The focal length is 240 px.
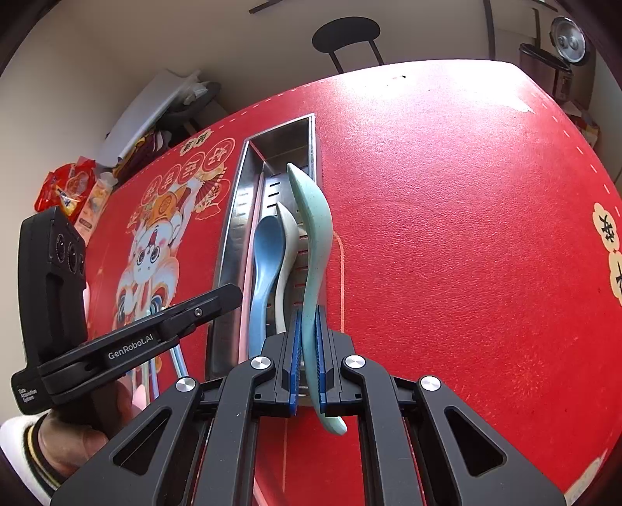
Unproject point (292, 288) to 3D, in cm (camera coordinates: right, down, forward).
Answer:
(-1.2, 2.4, 20.1)

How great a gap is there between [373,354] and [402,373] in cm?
2.7

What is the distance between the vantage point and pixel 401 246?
188 mm

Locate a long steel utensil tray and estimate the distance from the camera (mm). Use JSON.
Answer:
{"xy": [233, 217], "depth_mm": 228}

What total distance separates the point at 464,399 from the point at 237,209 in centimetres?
26.3

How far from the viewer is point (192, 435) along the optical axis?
0.052 meters

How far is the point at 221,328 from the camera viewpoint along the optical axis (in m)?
0.188

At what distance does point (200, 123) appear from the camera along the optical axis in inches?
41.01

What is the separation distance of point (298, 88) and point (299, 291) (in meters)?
0.390

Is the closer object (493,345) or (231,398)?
(231,398)

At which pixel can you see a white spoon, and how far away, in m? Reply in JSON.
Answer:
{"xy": [291, 244], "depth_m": 0.201}

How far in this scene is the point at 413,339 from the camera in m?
0.156

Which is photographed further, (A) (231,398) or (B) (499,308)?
(B) (499,308)

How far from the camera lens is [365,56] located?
2.548 feet

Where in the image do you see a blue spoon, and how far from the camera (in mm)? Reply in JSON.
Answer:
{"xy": [264, 265], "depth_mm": 208}

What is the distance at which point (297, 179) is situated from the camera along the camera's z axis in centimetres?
11.3

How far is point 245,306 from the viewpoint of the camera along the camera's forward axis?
217 mm

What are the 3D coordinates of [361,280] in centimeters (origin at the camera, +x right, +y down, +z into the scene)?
(4.5, 1.7, 19.1)

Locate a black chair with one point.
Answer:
(346, 34)

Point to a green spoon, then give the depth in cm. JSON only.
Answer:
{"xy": [313, 242], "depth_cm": 11.0}

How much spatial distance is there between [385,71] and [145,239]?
20.72 inches

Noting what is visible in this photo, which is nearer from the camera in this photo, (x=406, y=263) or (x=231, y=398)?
(x=231, y=398)
